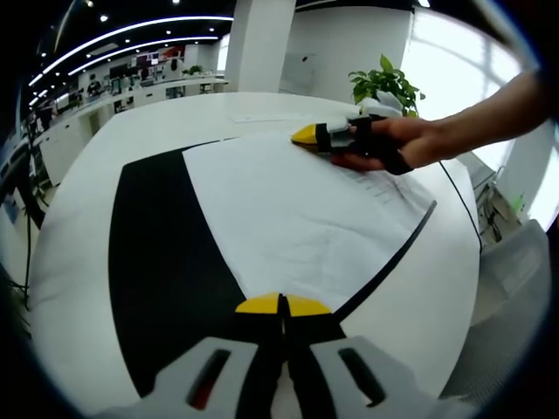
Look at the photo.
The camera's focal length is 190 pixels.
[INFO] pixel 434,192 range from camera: 31.9 centimetres
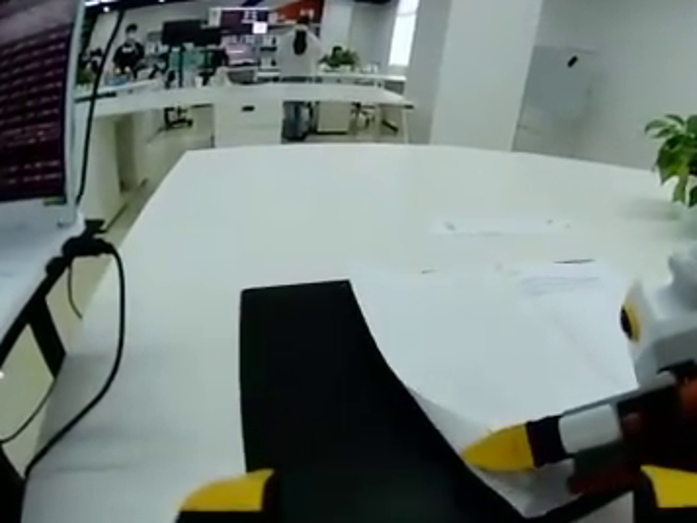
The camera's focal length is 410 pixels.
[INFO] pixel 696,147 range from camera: 66.2 centimetres
